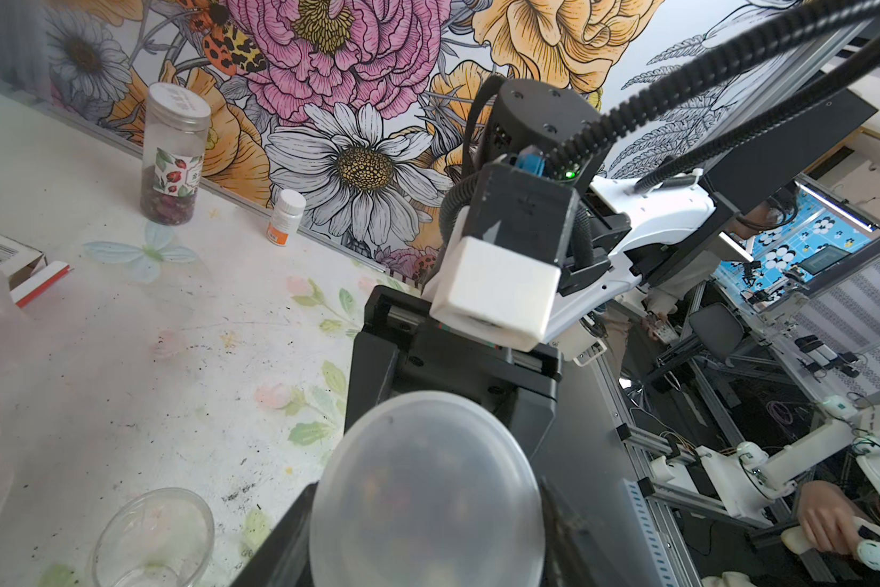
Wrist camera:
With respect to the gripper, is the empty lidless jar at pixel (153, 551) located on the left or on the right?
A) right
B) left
B) left
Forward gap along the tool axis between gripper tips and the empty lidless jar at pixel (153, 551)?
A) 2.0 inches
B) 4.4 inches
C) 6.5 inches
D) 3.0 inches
A) 2.0 inches
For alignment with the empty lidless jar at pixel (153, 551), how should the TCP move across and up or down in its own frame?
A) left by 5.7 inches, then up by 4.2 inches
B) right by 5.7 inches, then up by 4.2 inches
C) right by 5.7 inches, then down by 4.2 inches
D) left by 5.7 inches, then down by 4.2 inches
D) left by 5.7 inches, then down by 4.2 inches
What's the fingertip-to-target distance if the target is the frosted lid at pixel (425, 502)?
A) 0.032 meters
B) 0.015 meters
B) 0.015 meters
